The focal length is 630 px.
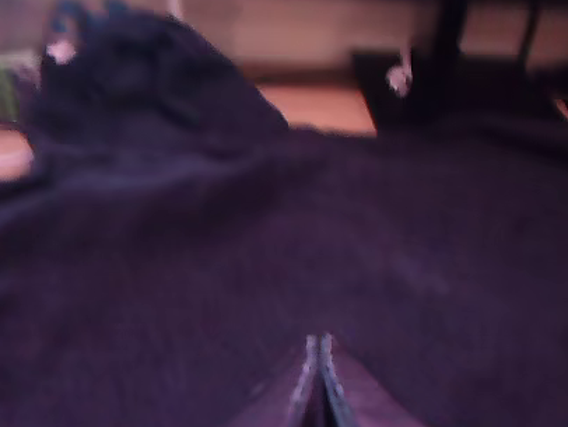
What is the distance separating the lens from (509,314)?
35.9 cm

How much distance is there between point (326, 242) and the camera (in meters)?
0.397

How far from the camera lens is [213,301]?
1.145 feet

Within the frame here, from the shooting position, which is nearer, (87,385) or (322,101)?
(87,385)

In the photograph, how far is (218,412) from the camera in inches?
11.52

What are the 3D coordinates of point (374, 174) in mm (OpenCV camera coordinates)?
(66, -29, 459)

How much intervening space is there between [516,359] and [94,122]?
33.3 centimetres

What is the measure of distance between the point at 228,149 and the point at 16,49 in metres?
0.200

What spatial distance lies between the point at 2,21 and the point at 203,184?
11.37 inches

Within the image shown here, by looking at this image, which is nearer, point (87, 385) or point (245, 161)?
point (87, 385)

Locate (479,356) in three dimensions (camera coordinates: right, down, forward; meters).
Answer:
(0.103, 0.076, 0.333)

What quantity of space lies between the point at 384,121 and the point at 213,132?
0.493 ft

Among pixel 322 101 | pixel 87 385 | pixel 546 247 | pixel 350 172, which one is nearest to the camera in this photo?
pixel 87 385

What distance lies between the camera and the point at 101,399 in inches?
11.46

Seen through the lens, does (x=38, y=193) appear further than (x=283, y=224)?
No

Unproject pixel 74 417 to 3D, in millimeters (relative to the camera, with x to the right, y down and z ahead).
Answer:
(-93, 91, 282)

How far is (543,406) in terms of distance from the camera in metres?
0.310

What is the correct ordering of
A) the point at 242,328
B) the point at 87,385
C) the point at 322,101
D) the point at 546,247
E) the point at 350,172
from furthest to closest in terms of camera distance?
the point at 322,101, the point at 350,172, the point at 546,247, the point at 242,328, the point at 87,385

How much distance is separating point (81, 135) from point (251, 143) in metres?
0.123

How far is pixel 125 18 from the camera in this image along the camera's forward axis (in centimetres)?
51.3

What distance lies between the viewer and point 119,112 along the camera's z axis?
0.480m

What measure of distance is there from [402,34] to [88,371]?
19.02 inches

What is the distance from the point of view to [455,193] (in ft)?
1.459
